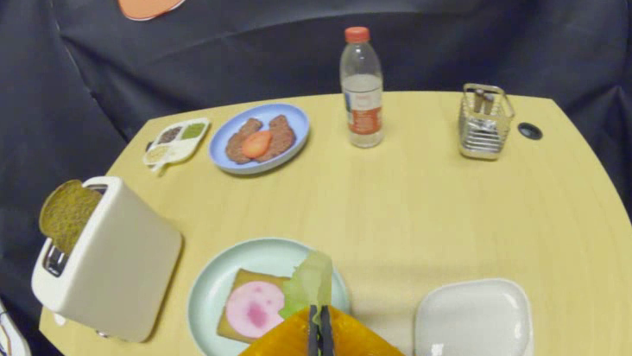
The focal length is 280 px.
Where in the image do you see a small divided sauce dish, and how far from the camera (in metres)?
(177, 141), 0.604 metres

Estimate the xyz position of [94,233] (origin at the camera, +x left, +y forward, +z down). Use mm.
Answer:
(257, 236, 70)

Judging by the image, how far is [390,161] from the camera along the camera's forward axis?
45.6 cm

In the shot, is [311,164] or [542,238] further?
[311,164]

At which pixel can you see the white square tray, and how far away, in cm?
(473, 326), 22.8 cm

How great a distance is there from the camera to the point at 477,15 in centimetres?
50.5

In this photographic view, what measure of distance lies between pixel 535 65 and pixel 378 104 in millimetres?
631

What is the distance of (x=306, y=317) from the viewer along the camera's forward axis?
0.122 meters

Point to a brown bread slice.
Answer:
(67,215)

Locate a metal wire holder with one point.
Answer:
(483, 123)

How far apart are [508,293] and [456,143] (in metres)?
0.314

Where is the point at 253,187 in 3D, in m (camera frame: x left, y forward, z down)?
(0.107, 0.469, 0.017)

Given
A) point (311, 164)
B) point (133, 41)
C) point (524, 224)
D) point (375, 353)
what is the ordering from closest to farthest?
point (375, 353) → point (524, 224) → point (311, 164) → point (133, 41)

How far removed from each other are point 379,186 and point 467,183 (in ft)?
0.466

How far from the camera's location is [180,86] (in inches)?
30.03

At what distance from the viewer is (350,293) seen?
0.980ft

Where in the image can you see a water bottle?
[361,88]

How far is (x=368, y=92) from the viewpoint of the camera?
1.304ft

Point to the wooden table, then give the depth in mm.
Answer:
(413, 209), 376 mm

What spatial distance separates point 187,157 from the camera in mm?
561

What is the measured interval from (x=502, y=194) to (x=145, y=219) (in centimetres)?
52.2

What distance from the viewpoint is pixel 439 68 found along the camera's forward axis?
65.9 cm

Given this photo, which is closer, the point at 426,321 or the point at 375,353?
the point at 375,353
